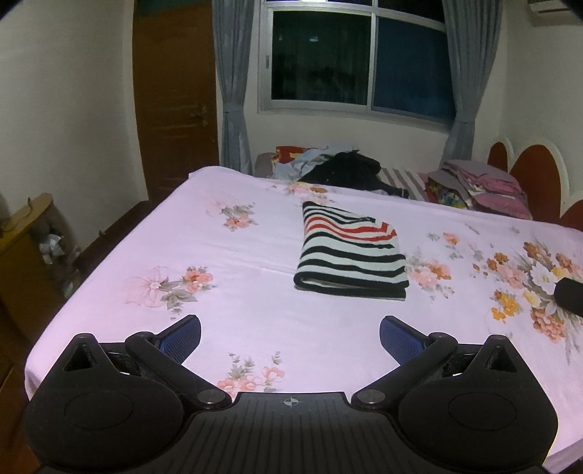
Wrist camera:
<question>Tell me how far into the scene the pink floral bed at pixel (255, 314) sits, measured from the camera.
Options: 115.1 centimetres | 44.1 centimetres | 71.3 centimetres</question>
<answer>44.1 centimetres</answer>
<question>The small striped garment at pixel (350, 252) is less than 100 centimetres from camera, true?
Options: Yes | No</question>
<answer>Yes</answer>
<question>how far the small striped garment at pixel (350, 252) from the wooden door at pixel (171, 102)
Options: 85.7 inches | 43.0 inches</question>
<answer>85.7 inches</answer>
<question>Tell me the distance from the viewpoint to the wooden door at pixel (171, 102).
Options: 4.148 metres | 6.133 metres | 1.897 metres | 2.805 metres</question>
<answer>1.897 metres</answer>
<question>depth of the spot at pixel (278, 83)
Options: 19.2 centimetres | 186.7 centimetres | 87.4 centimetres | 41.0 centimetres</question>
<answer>186.7 centimetres</answer>
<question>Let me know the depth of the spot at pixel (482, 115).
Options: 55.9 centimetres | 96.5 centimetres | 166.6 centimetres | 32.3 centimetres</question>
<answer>166.6 centimetres</answer>
